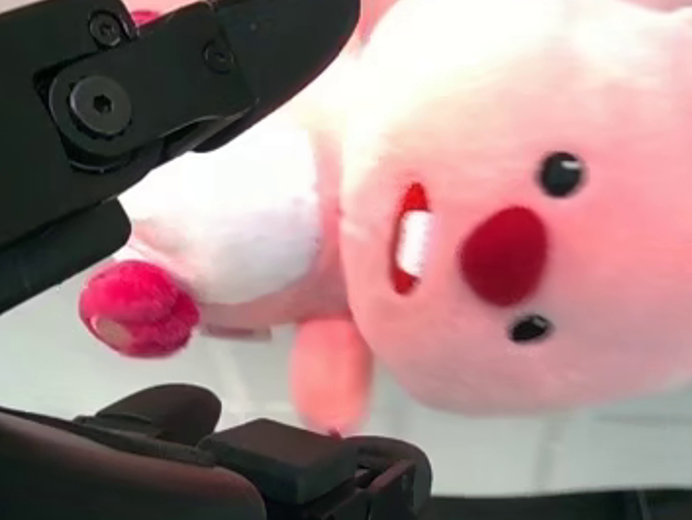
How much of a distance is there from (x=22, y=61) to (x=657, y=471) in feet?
1.52

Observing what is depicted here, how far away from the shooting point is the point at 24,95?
0.08m

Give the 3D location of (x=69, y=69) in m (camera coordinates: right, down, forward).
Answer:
(-0.028, -0.019, 0.079)

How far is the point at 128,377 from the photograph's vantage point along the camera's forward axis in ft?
1.34

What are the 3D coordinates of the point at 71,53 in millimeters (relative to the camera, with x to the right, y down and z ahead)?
(-29, -21, 80)

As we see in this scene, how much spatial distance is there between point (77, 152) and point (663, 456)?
438 millimetres

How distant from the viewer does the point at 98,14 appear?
3.24 inches

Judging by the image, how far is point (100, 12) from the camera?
0.271 feet

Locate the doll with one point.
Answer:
[532,201]

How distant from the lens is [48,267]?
0.08 m

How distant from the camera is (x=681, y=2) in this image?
0.756 feet

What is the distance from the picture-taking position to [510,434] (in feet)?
1.43

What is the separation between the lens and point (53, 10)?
0.08 meters
